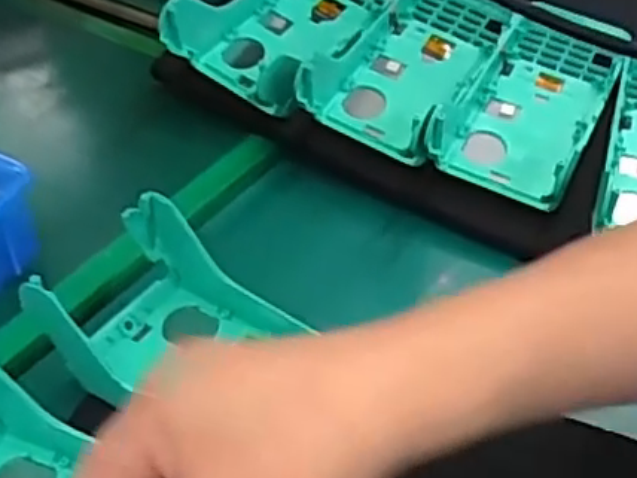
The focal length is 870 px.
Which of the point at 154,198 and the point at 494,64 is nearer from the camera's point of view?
the point at 154,198

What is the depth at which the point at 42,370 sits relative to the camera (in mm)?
415

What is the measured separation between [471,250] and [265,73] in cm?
15.2

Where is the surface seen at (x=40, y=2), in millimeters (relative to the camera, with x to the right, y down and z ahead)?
(-215, -184, 690)

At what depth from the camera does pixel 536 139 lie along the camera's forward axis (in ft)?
1.675

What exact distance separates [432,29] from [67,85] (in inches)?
11.46

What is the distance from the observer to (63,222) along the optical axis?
623 mm

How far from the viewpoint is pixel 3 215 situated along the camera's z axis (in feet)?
1.392

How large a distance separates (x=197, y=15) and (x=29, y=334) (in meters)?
0.222

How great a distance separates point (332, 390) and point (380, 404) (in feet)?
0.048

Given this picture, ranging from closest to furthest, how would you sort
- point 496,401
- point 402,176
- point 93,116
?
point 496,401 → point 402,176 → point 93,116

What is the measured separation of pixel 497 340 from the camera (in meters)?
0.261

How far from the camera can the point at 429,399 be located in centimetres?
25.4

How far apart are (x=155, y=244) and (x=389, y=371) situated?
0.684 feet

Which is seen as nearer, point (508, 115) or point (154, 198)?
point (154, 198)

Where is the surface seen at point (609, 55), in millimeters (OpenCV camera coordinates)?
(187, -118, 546)

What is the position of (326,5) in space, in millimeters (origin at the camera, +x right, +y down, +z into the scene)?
(6, -157, 581)

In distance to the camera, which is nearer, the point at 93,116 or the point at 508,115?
the point at 508,115

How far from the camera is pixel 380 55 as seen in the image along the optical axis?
1.805ft

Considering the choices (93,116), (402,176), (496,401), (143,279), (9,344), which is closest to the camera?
(496,401)

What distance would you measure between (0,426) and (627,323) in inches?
10.37

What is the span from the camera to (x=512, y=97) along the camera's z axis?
1.750ft

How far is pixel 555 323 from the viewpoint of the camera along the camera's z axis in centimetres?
26.5
